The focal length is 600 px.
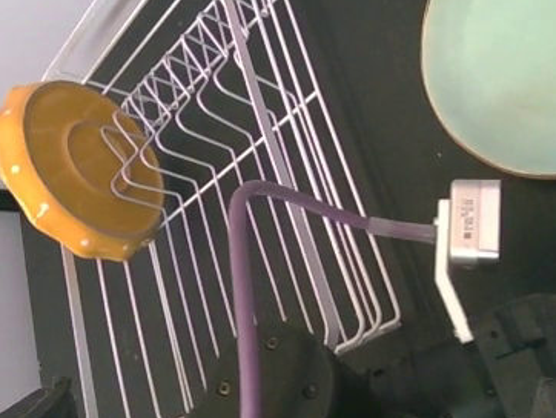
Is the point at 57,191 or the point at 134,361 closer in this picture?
the point at 57,191

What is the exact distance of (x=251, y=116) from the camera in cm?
57.6

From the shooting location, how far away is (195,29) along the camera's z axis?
651 millimetres

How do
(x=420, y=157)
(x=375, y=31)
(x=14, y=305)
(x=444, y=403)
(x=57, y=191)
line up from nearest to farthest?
1. (x=444, y=403)
2. (x=420, y=157)
3. (x=375, y=31)
4. (x=57, y=191)
5. (x=14, y=305)

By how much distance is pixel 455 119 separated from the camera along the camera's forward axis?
39.7 cm

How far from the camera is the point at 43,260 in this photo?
92.3 centimetres

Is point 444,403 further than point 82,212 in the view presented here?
No

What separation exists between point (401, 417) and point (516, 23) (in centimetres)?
25.8

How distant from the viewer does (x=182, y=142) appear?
658 millimetres

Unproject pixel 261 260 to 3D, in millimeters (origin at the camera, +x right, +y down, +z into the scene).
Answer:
(-14, 47, 551)

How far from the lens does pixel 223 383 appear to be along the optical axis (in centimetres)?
25.0

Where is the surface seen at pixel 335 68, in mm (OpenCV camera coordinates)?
(48, -118, 502)

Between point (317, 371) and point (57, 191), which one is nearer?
point (317, 371)

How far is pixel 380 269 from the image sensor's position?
17.97 inches

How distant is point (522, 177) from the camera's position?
360 millimetres

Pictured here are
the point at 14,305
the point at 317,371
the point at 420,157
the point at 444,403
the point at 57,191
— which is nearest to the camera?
the point at 317,371

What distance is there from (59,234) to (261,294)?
186 millimetres

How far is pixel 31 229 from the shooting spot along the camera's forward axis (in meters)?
0.968

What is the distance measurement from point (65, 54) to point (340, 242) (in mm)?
499

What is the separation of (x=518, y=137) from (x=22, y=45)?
625mm

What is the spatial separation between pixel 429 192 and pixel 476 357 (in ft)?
0.571

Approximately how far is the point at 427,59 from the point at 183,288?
14.08 inches

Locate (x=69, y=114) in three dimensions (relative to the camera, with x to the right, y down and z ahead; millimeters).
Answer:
(-198, -90, 574)
